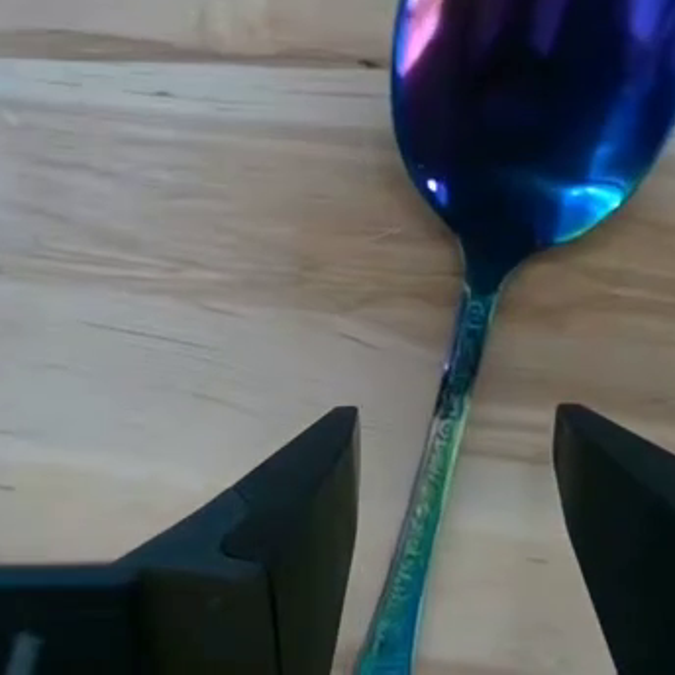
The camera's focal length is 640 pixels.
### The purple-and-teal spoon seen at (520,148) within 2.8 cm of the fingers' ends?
no

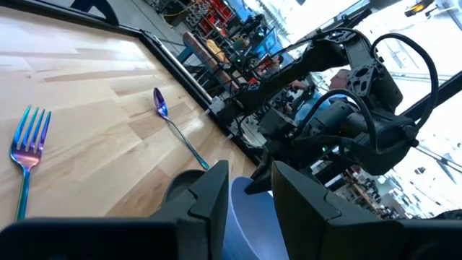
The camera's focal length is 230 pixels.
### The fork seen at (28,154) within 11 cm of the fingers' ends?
no

